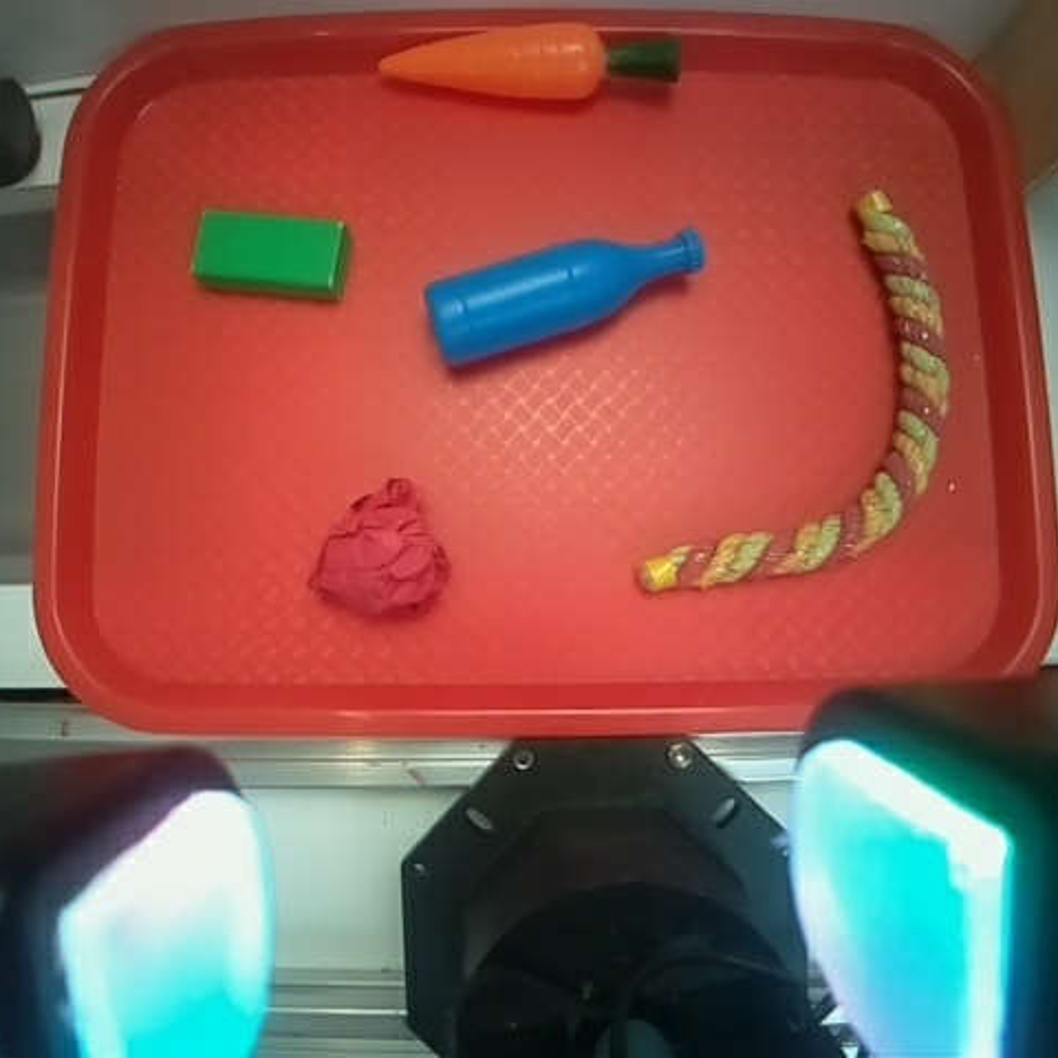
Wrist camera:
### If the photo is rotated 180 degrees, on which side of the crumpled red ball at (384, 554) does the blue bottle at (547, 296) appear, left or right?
left

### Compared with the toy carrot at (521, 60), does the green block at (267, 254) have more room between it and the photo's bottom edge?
no

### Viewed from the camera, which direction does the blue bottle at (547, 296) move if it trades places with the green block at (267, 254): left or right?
left

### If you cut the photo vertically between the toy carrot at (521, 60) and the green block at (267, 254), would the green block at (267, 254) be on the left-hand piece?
yes

